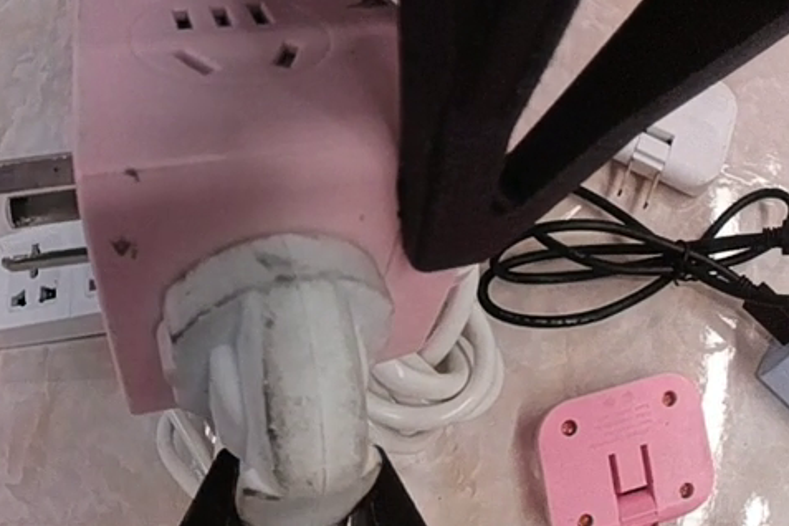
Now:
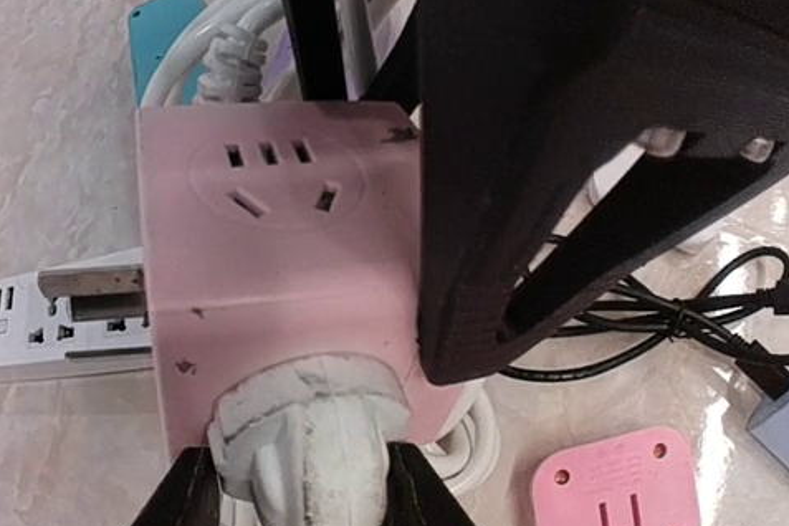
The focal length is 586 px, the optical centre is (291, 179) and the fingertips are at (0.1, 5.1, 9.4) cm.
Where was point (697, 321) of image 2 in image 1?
[703, 263]
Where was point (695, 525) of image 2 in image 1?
[708, 476]
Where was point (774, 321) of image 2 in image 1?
[781, 264]
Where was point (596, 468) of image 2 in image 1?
[604, 418]
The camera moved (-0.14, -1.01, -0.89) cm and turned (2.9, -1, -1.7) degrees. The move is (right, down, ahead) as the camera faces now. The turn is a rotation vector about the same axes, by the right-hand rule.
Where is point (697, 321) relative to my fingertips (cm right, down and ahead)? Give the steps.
Same point in image 1: (703, 263)
Lens distortion: too large to triangulate
Depth ≈ 18.2 cm
Right of the camera ≈ 15.5 cm
Down from the camera ≈ 5.4 cm
Offset = (right, down, depth) - fingertips = (15.5, 5.4, 18.2) - (0.1, 5.1, 9.4) = (15.4, 0.3, 8.8) cm
Between the fingers? no
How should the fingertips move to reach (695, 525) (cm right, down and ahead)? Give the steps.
Same point in image 1: (708, 476)
Lens distortion: too large to triangulate
Depth ≈ 15.4 cm
Right of the camera ≈ 15.0 cm
Down from the camera ≈ 12.8 cm
Offset = (right, down, depth) - fingertips = (15.0, 12.8, 15.4) - (0.1, 5.1, 9.4) = (14.9, 7.7, 6.0) cm
Between the fingers? no
